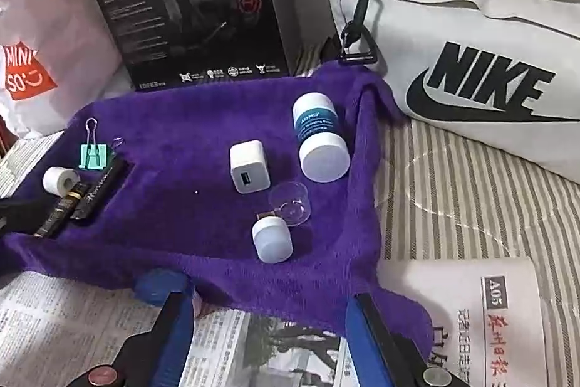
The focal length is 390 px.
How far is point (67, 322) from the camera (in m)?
0.252
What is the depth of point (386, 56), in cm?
28.1
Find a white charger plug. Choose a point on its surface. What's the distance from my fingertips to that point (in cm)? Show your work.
Where the fingertips would meet: at (275, 312), depth ≈ 12.9 cm
White charger plug: at (249, 172), depth ≈ 28.4 cm
Ahead = object depth − fingertip depth = 28.4 − 12.9 = 15.5 cm
Right of the fingertips ≈ -1.8 cm
Down from the fingertips ≈ -6.2 cm
Straight-line distance = √(ahead² + right² + down²) = √(15.5² + (-1.8)² + (-6.2)²) = 16.8 cm
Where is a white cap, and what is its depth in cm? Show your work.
Location: (326, 160)
Edges: (317, 133), (331, 181)
Span in pixels = √((331 − 317)² + (181 − 133)²) = 50 px
Physical span ≈ 3.7 cm
Distance from the camera = focal length × physical span / span in pixels = 390 × 3.7 / 50 = 28.9 cm
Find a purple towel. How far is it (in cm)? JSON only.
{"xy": [180, 214], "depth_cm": 29.7}
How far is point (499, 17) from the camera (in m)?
0.206
